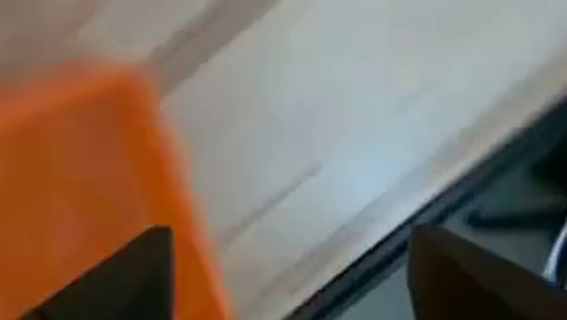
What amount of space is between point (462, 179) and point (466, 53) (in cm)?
5.9

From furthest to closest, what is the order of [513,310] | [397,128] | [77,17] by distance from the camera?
[397,128], [77,17], [513,310]

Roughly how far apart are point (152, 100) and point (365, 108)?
0.09 m

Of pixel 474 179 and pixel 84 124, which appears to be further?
pixel 474 179

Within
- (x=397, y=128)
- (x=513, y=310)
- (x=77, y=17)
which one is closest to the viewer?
(x=513, y=310)

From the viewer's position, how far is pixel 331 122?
0.27 m

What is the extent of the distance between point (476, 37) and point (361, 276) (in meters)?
0.12

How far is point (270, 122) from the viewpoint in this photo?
259mm

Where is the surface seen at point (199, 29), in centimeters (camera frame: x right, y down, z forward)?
(-3.0, -4.6, 23.0)

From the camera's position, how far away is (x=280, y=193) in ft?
0.91

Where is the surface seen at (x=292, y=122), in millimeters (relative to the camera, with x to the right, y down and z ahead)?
(3, -15, 263)

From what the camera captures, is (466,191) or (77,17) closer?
(77,17)

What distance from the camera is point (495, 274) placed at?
88 millimetres

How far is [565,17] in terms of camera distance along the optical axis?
286 millimetres

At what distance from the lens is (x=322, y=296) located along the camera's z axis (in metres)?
0.30

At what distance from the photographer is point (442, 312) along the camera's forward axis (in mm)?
94

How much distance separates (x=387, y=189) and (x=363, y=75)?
0.06 meters

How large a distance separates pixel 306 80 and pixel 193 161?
0.178ft

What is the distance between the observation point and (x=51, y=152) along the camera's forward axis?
22.6cm

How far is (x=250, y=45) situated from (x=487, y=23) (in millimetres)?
101

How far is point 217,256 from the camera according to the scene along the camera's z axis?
0.28 meters

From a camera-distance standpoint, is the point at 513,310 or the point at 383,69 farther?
the point at 383,69

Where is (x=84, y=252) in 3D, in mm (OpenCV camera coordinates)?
(-77, 35, 247)
